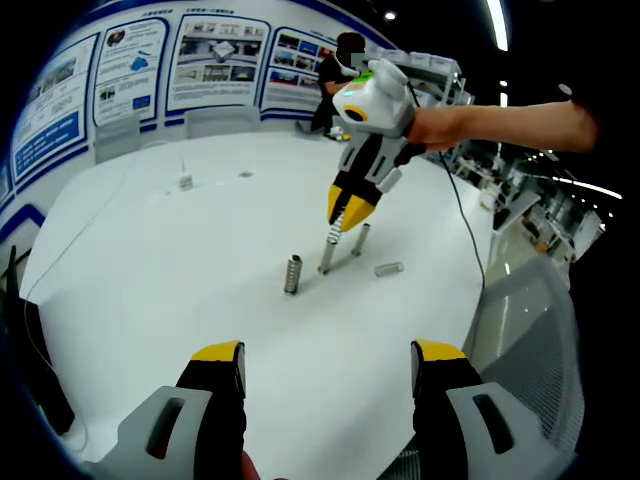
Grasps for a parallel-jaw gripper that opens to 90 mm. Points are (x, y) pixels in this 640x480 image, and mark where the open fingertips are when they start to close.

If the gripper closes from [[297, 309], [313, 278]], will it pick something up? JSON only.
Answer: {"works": false, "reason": "slips"}

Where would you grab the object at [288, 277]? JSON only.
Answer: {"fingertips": [[277, 268], [308, 286]]}

